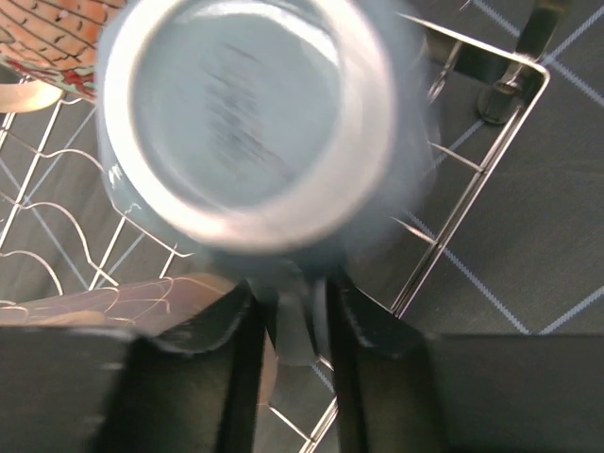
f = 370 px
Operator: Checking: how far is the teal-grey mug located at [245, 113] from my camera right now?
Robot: 94 mm
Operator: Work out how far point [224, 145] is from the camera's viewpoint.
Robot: 94 mm
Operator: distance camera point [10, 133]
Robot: 312 mm
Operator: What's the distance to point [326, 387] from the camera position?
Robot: 229 mm
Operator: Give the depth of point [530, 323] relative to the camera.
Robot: 195 mm
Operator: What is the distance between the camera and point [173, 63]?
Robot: 94 mm
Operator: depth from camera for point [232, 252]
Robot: 94 mm
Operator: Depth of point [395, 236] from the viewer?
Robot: 217 mm
